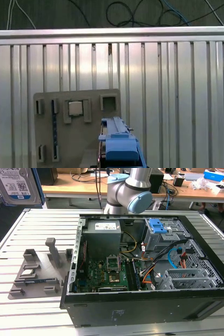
Of the two, the surface at (165, 58) and the disk seen at (121, 161), which is closest to the camera? the disk seen at (121, 161)
Of the two, the surface at (110, 157) and the slatted table seen at (191, 96), which is closest to the camera? the surface at (110, 157)
Of the two, the surface at (56, 2) and the surface at (34, 133), which is closest to the camera? the surface at (34, 133)
Give the 3D distance separating the disk seen at (121, 161) and the slatted table seen at (191, 96). Roughly is fine. approximately 18 in
what's the real distance the surface at (110, 157) to the surface at (149, 34)
Roughly is fine. approximately 18 in
